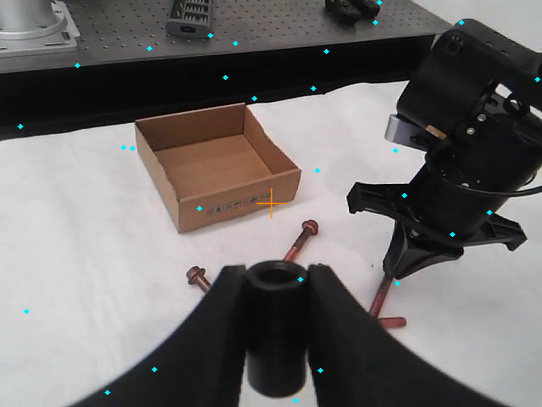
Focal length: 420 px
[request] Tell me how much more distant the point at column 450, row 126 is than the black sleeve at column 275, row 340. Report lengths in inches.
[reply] 7.5 inches.
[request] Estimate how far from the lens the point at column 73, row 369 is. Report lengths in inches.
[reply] 13.2 inches.
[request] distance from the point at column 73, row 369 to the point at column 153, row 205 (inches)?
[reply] 7.3 inches.
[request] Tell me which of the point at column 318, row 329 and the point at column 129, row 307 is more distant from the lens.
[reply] The point at column 129, row 307.
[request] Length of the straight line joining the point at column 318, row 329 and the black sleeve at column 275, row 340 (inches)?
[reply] 0.5 inches.
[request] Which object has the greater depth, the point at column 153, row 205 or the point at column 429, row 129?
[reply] The point at column 153, row 205.
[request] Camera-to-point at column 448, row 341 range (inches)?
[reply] 15.9 inches.
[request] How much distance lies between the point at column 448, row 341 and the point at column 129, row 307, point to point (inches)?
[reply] 11.8 inches.
